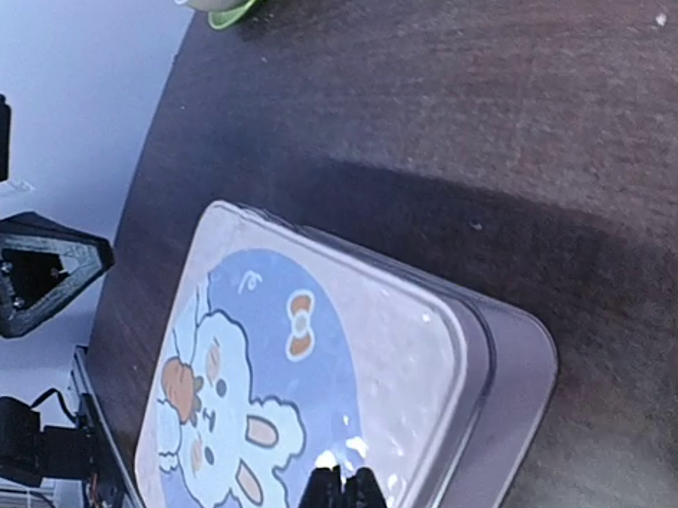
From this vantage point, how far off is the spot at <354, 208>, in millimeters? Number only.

253

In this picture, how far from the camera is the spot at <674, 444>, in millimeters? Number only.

117

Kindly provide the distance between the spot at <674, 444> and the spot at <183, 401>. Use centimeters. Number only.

20.7

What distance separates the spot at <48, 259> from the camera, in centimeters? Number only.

25.3

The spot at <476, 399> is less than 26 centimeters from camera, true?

Yes.

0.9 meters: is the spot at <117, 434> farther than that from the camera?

No.

